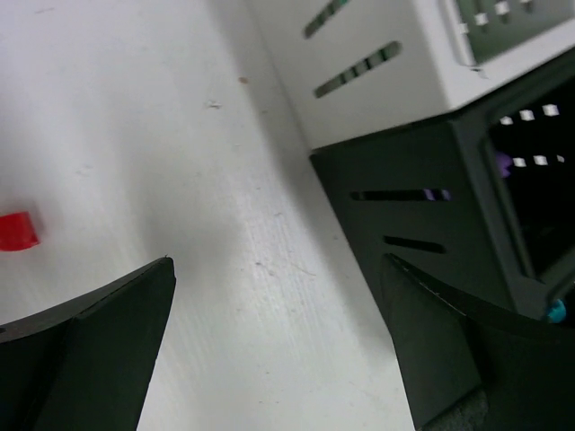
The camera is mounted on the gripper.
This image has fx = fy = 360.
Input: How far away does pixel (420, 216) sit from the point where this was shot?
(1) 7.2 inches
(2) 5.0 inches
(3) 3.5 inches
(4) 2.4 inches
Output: 1
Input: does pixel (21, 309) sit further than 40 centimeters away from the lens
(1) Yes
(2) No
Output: 2
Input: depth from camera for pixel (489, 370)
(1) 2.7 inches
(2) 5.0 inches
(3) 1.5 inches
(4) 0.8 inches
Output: 1
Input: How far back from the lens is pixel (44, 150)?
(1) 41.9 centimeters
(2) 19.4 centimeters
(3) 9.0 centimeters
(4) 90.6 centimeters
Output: 2
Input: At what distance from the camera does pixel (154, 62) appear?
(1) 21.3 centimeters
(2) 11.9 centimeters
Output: 1
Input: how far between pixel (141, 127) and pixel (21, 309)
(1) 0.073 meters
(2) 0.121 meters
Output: 2
